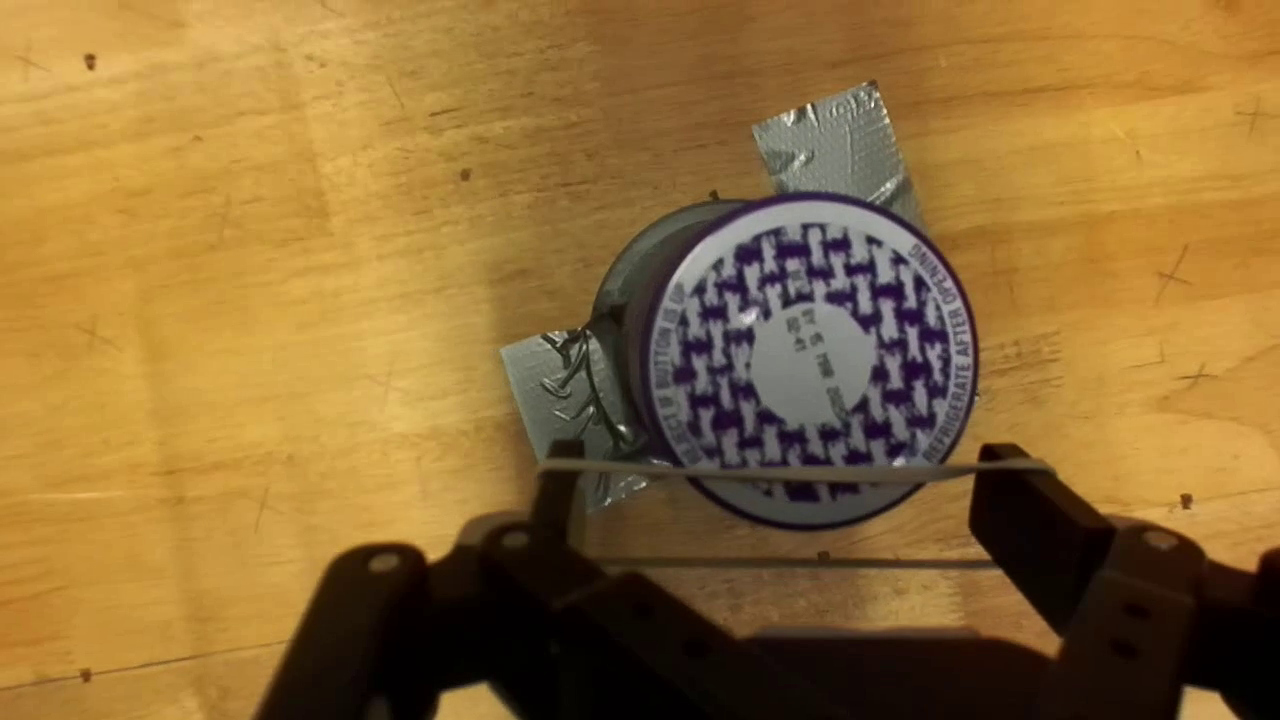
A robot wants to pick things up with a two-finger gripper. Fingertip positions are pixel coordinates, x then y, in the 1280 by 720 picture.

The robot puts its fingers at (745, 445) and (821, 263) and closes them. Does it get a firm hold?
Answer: No

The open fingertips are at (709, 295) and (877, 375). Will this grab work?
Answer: No

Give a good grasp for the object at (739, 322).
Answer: [[711, 532], [858, 170]]

